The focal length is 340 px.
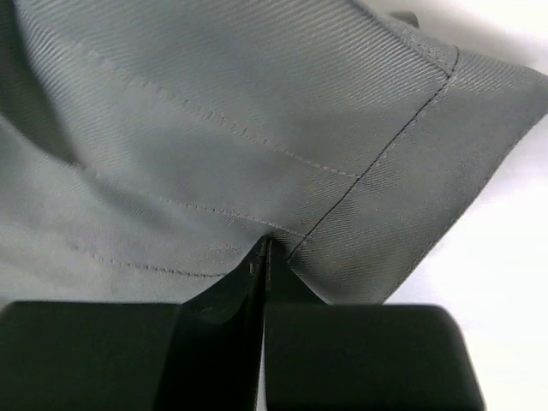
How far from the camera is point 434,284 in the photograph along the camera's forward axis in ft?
0.464

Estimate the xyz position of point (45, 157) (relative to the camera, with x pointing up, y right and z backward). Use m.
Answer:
(0.020, -0.103, -0.146)

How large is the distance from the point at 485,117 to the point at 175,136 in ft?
0.352

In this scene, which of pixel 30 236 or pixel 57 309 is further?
pixel 30 236

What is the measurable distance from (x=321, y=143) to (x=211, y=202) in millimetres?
51

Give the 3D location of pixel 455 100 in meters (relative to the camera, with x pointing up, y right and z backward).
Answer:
(0.032, 0.055, -0.105)

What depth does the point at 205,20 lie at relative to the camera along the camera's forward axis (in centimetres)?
10.8

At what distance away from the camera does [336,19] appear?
10.2 cm

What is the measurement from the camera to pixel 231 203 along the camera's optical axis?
137mm

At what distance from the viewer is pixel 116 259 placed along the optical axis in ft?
0.532

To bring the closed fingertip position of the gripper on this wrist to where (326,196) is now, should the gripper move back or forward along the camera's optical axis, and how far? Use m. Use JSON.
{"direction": "back", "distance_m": 0.020}

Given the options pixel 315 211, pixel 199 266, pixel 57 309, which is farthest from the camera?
pixel 199 266

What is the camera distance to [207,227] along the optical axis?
145 mm

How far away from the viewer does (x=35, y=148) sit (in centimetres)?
14.4

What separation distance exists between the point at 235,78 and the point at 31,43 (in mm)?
77

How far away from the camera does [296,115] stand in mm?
119

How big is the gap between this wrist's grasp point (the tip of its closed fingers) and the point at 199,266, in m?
0.034

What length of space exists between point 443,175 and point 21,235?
19.1cm

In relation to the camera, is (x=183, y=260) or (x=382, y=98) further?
(x=183, y=260)

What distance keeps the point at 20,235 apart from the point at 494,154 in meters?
0.206

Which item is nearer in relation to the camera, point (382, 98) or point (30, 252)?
point (382, 98)

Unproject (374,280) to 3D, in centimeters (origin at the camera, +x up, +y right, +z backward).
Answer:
(-3.1, 3.8, -13.4)

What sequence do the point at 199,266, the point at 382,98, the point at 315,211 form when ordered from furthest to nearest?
the point at 199,266 → the point at 315,211 → the point at 382,98

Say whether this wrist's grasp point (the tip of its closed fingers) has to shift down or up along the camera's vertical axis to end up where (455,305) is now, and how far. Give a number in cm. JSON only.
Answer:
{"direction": "down", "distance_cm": 2.5}

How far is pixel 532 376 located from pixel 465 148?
0.112m

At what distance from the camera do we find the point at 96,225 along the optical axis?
0.518 ft

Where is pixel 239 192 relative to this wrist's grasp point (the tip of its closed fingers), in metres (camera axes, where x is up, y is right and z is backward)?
(0.023, -0.011, 0.014)
